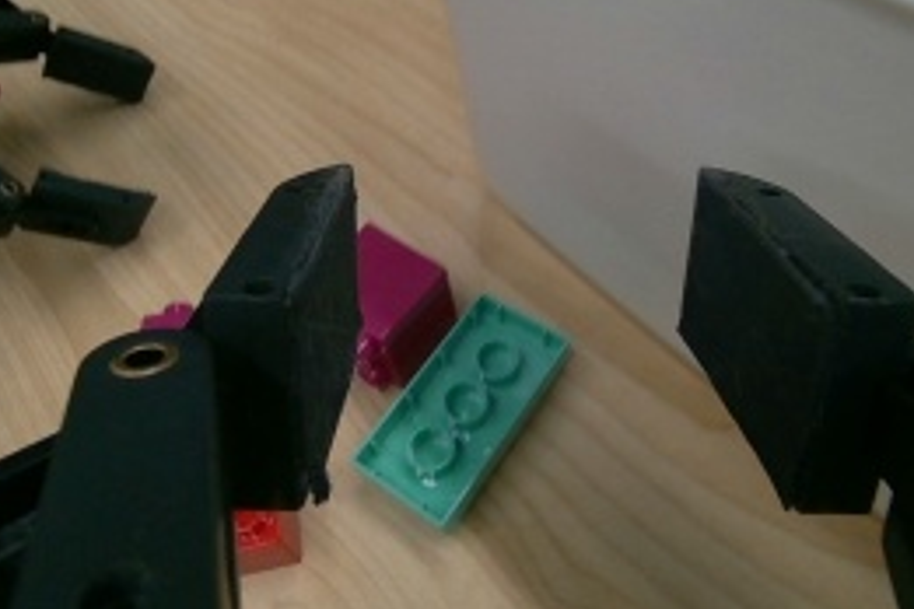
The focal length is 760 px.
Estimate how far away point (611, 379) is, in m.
0.225
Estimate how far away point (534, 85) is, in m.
0.189
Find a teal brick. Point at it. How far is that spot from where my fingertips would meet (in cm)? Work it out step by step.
Where the fingertips would meet: at (520, 247), depth ≈ 11.2 cm
Teal brick: at (442, 435), depth ≈ 20.9 cm
Forward = object depth - fingertip depth = 20.9 - 11.2 = 9.7 cm
Right of the fingertips ≈ -1.4 cm
Down from the fingertips ≈ 5.8 cm
Total distance = √(forward² + right² + down²) = √(9.7² + (-1.4)² + 5.8²) = 11.4 cm
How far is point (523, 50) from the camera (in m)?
0.182
